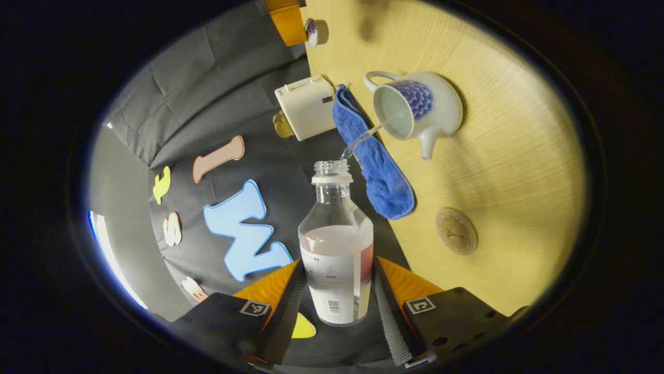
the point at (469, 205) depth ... 0.169m
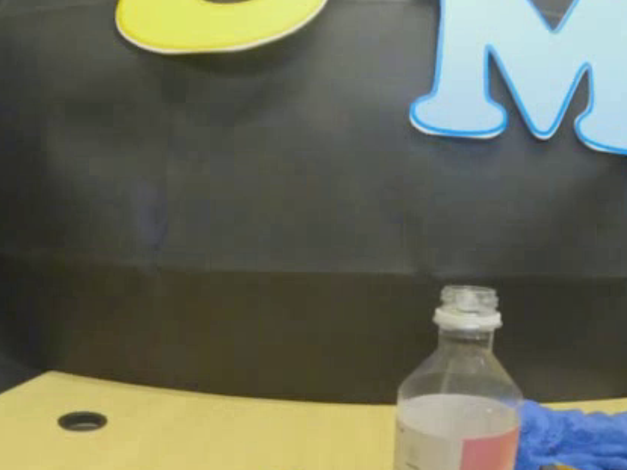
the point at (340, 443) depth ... 0.456m
